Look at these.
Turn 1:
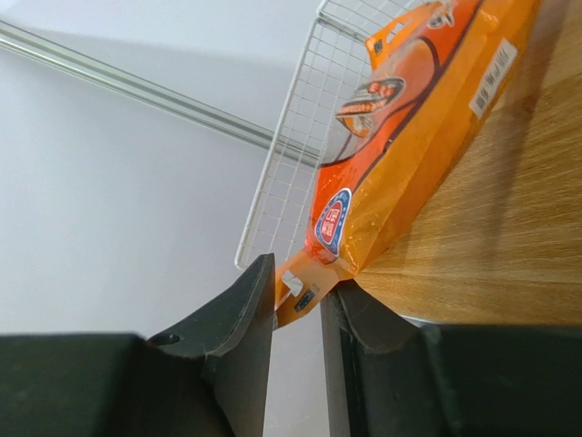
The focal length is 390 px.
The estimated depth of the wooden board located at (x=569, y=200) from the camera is 12.3cm.
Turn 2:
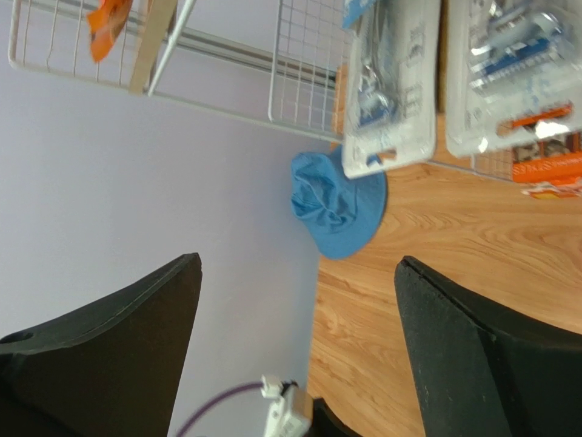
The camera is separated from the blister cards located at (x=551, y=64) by 16.9cm.
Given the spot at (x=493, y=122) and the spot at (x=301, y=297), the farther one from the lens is the spot at (x=301, y=297).
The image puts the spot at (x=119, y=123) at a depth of 71.3cm.
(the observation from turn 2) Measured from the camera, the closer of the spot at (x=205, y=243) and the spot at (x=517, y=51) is the spot at (x=517, y=51).
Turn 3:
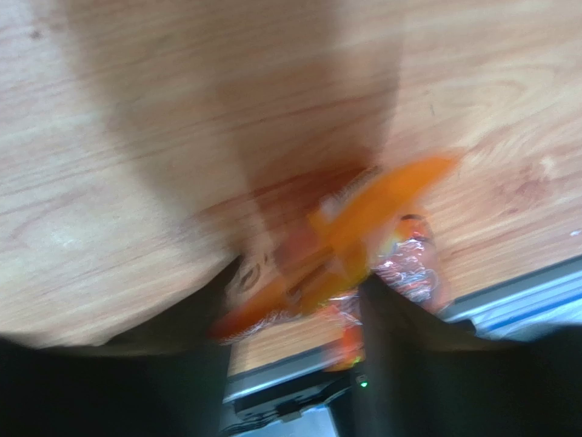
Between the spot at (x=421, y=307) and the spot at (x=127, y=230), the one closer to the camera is the spot at (x=421, y=307).
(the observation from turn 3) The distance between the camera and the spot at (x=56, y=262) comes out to 12.7cm.
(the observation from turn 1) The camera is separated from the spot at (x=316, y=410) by 78.8cm.
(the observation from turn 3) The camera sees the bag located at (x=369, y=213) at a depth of 10.1cm.
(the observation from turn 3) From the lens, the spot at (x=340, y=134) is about 11.8cm away.
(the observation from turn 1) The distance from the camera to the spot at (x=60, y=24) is 65.1cm.
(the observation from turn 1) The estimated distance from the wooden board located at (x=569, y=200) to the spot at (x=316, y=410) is 77.4cm.
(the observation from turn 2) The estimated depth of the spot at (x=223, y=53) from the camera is 78.4cm.
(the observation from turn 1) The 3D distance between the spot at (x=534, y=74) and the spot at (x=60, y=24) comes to 74.2cm.
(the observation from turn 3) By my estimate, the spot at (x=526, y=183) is 17.2cm from the camera.
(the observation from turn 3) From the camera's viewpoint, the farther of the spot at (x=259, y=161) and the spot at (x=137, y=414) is the spot at (x=259, y=161).
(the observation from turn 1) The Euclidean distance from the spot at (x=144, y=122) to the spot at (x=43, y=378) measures 76.5cm.
